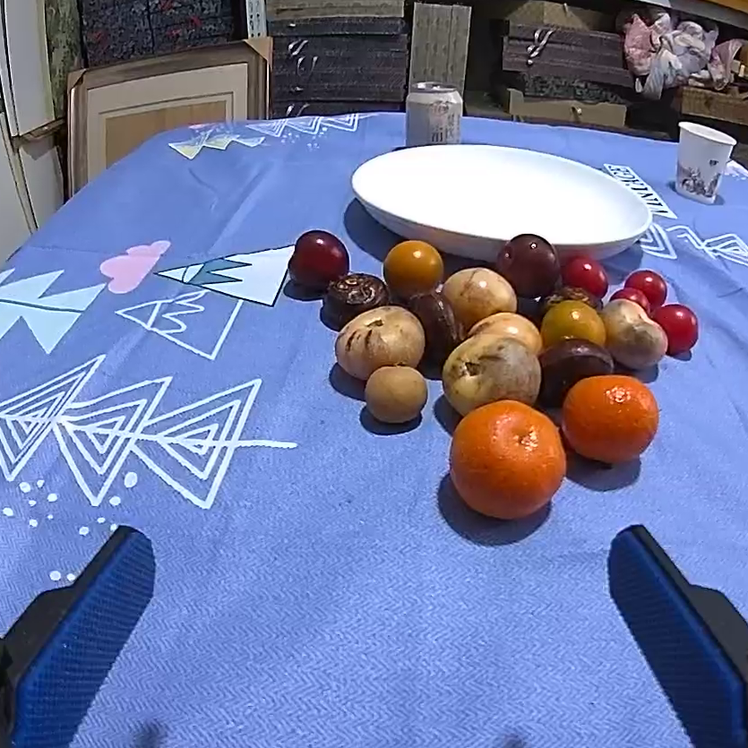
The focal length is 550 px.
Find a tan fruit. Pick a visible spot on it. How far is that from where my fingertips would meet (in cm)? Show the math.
Where the fingertips would meet: at (377, 522), depth: about 13.1 cm
Tan fruit: at (489, 368), depth: about 24.5 cm
Forward = object depth - fingertip depth = 24.5 - 13.1 = 11.4 cm
Right of the fingertips: about 5.0 cm
Down from the fingertips: about -3.9 cm
Straight-line distance = sqrt(forward^2 + right^2 + down^2) = sqrt(11.4^2 + 5.0^2 + (-3.9)^2) = 13.0 cm
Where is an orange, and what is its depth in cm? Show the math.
Position in the image: (510, 461)
Opposite edges: (507, 400), (507, 519)
Span in pixels = 519 - 400 = 119 px
Actual span: about 4.6 cm
Distance = focal length * actual span / span in pixels = 550 * 4.6 / 119 = 21.3 cm
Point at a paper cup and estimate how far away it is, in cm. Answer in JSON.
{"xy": [703, 150], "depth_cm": 50.3}
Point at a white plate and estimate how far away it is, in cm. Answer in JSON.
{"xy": [465, 199], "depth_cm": 48.4}
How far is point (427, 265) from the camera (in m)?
0.340
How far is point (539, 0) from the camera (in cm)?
126.9
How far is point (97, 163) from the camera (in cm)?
141.7
